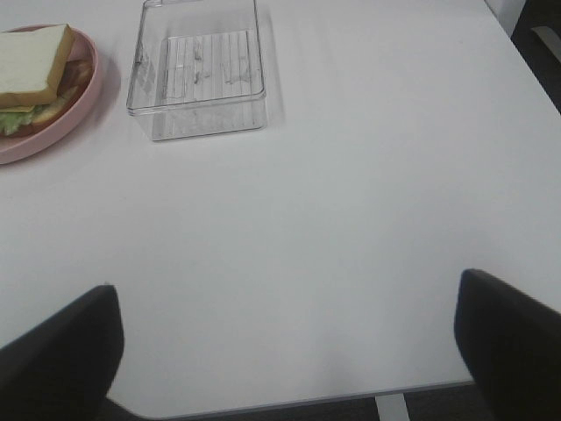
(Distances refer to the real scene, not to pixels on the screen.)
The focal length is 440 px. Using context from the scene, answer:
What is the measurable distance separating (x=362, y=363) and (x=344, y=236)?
101mm

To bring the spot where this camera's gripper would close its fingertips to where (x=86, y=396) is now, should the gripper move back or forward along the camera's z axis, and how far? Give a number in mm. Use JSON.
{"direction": "back", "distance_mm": 20}

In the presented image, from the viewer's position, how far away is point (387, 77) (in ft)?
1.550

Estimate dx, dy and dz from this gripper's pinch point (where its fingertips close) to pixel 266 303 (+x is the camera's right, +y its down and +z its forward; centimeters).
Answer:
(-1.1, 5.4, 21.8)

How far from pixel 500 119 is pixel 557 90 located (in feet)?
0.255

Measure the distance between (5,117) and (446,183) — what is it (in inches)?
17.08

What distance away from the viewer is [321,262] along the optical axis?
35.4 cm

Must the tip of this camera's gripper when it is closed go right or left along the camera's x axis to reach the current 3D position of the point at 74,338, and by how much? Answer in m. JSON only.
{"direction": "left", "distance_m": 0.045}

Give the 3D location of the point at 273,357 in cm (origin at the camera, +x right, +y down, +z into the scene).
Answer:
(-0.5, 11.7, 31.6)

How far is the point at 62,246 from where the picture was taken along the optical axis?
0.385 metres

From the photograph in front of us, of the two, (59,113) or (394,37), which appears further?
(394,37)

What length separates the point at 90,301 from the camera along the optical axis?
0.344ft

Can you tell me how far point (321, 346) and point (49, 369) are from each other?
254 millimetres

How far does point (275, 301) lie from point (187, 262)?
8.2 cm

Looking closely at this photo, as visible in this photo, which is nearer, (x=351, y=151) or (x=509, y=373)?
(x=509, y=373)

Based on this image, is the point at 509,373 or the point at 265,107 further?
the point at 265,107

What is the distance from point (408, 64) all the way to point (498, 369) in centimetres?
43.1

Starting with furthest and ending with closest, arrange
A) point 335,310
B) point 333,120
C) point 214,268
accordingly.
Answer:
1. point 333,120
2. point 214,268
3. point 335,310

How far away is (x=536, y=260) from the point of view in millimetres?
341

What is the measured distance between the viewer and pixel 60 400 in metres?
0.090

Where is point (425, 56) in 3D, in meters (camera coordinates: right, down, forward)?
(0.159, -0.151, 0.485)

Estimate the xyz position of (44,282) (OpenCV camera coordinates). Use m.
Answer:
(-0.196, 0.073, 0.366)

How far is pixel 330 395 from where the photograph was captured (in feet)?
0.980

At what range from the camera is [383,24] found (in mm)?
525

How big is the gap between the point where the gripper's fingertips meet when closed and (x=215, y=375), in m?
0.220

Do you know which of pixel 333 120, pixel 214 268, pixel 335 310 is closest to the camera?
pixel 335 310

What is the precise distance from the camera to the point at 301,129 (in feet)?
1.444
